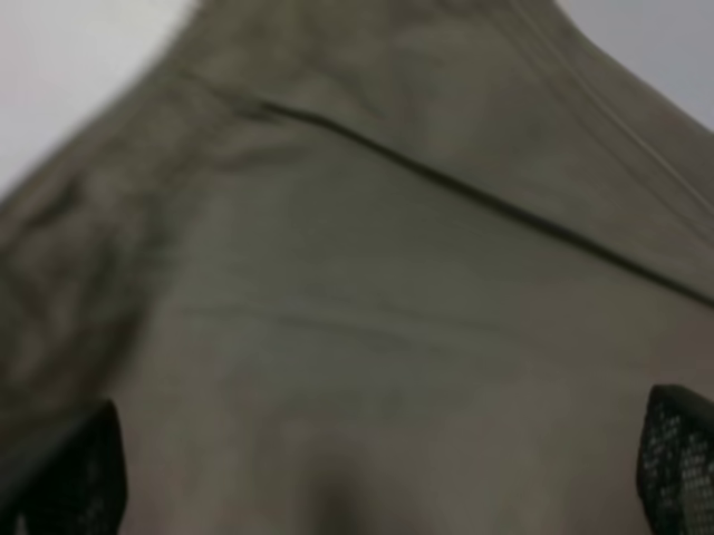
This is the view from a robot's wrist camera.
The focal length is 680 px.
- the surface at (573,401) range from camera (millimetres): 239
- estimated depth of the surface at (403,113) (millimetres): 240
- camera depth of the surface at (354,55) (millimetres): 240
- the surface at (531,153) observed depth (millimetres): 241
